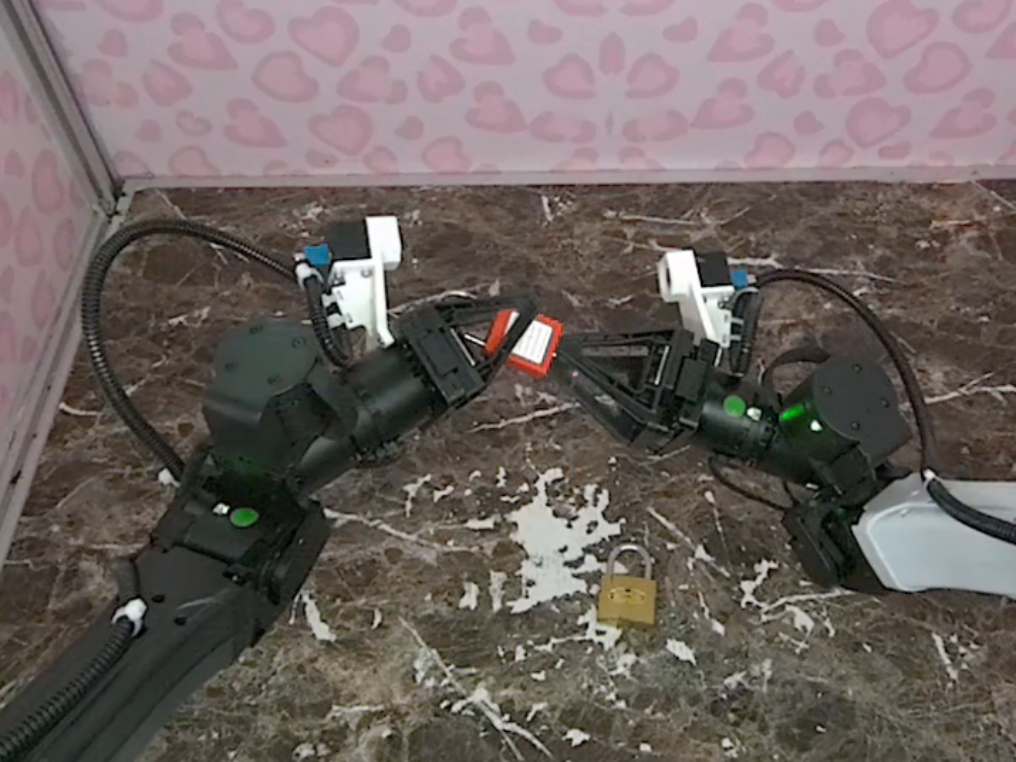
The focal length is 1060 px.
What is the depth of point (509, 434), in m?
1.019
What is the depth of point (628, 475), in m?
0.986
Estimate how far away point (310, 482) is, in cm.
64.0
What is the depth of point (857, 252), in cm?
116.4
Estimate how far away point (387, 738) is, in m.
0.843
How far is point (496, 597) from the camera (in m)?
0.915
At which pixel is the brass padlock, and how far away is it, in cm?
(635, 602), 89.6 cm
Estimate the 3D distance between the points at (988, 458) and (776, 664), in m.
0.295
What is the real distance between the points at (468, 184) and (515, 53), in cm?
17.3
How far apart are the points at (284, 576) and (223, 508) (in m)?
0.055
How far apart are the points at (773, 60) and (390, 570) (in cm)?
65.5
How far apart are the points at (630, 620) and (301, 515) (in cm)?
37.2
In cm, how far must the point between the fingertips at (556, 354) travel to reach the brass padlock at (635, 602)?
27.4
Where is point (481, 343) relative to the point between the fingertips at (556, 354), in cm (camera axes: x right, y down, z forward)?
-5.0, -1.0, -3.5
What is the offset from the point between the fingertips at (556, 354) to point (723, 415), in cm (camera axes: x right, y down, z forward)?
11.4, 3.9, -2.5
